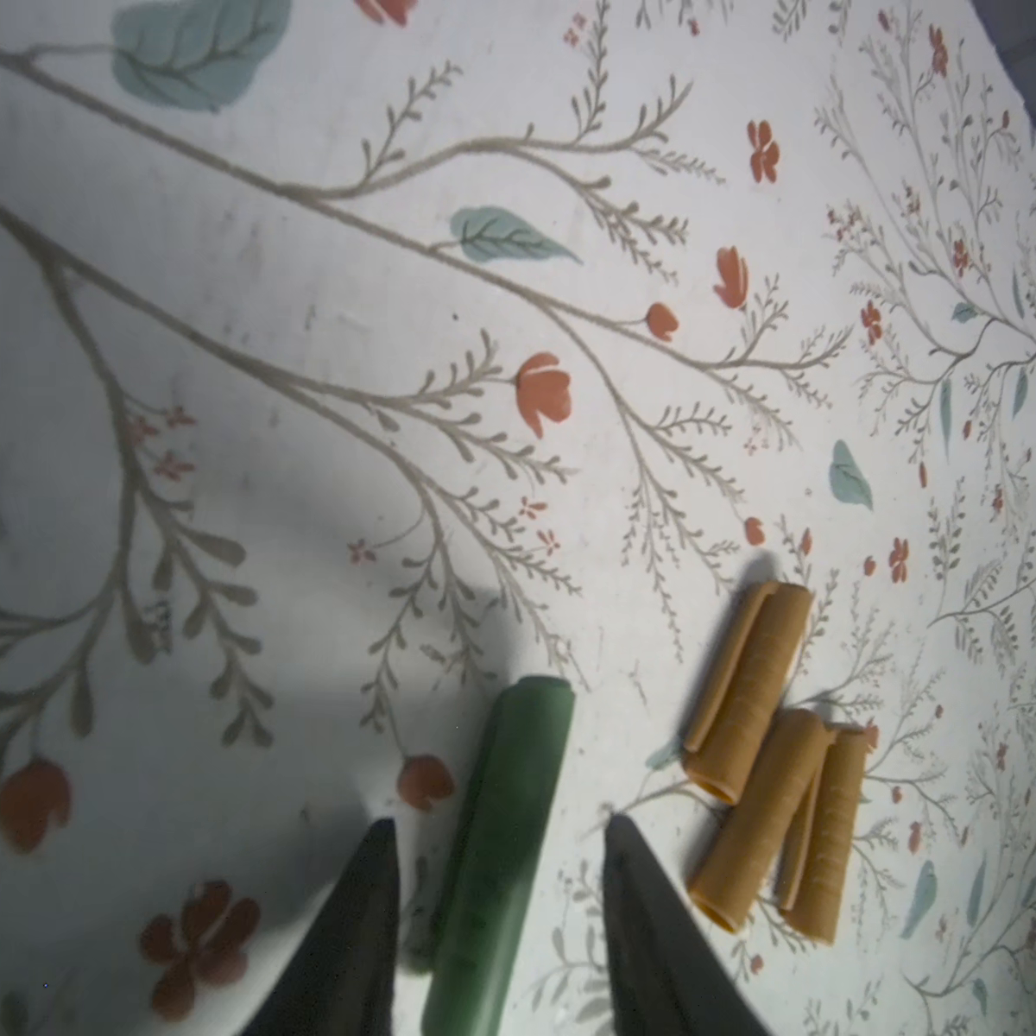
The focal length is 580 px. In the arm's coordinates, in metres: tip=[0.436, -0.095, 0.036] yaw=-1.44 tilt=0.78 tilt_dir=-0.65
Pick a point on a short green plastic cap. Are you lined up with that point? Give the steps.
Short green plastic cap: at (521, 745)
Where the gripper would land if lowered vertically: (498, 846)
Error right in the picture ≈ 0.007 m
Error up in the picture ≈ 0.013 m
Picture right, in the arm's axes = (cos(yaw), sin(yaw)) = (cos(-1.44), sin(-1.44)) = (0.130, -0.991)
Picture up, in the arm's axes = (-sin(yaw), cos(yaw)) = (0.991, 0.130)
Move = error right · picture right + error up · picture up = 0.007 · (0.130, -0.991) + 0.013 · (0.991, 0.130) = (0.014, -0.005) m
Goal = tip + move = (0.436, -0.095) + (0.014, -0.005) = (0.450, -0.100) m
Length of the move = √(0.014² + (-0.005)²) = 0.015 m
Lined up (within 0.02 m)? 0.015 < 0.02, so yes
